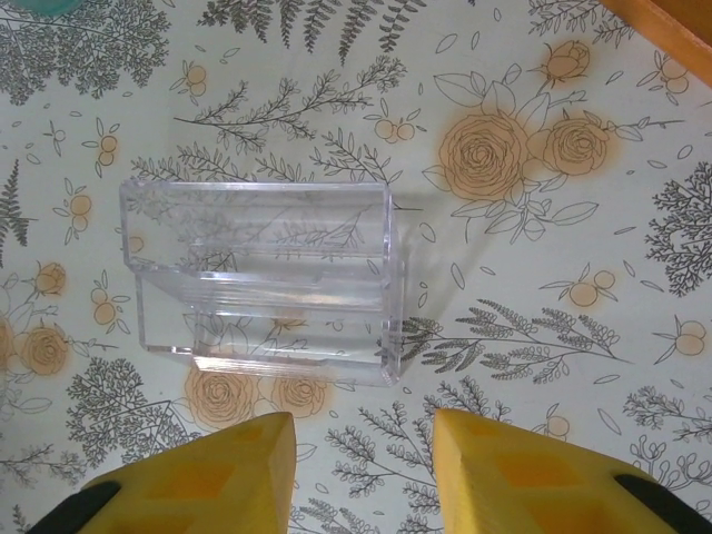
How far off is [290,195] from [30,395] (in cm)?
18.5

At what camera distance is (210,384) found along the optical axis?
22.2cm

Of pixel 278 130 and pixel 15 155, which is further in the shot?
pixel 15 155

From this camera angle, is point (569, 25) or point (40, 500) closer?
point (569, 25)

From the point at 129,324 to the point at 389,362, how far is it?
0.140m

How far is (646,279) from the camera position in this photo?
0.190 meters

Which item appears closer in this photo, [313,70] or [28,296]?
[313,70]

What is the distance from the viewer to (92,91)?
23.7 cm

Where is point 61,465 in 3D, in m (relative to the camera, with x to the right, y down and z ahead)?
(-0.163, 0.109, 0.235)

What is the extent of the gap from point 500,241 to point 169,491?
170 mm

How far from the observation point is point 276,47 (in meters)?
0.221

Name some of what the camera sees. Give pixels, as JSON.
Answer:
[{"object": "clear acrylic stand", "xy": [261, 279]}]

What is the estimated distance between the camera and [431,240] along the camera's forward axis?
0.205m

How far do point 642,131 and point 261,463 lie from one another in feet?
0.684

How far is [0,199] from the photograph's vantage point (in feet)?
0.805

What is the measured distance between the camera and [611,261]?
192 millimetres

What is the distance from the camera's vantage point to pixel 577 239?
0.639 feet

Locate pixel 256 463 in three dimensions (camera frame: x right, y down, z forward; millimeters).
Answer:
(-16, 31, 69)
